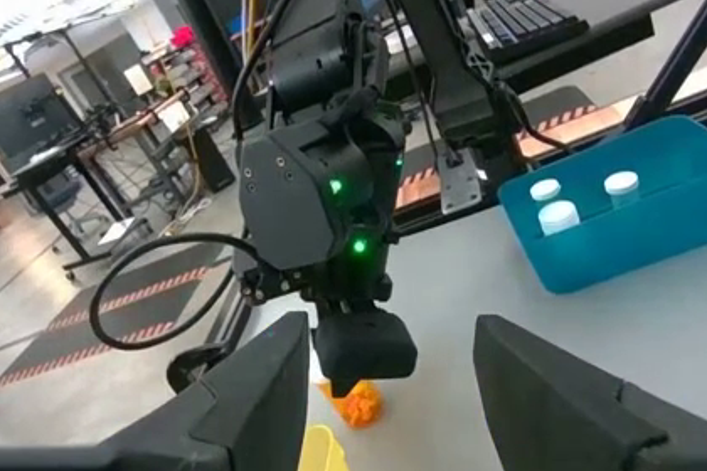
### If the image were mistakenly rotated 180 degrees, which side of centre would the small white bottle at (559, 217) land on, left or right? Answer in JSON.
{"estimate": "left"}

### If the hand sits mid-frame, which side of it, left or right, has more room to spare because of the small white bottle at (559, 217)? Answer in JSON.
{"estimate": "left"}

